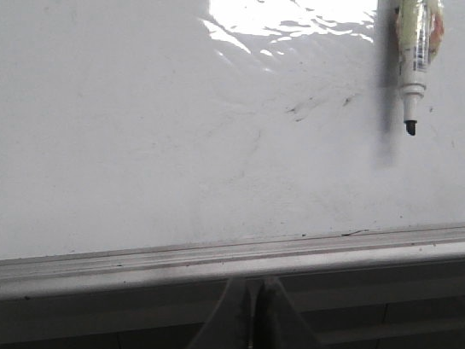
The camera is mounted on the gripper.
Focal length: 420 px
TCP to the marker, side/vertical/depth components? 9.2 centimetres to the right, 7.8 centimetres up and 15.0 centimetres forward, relative to the hand.
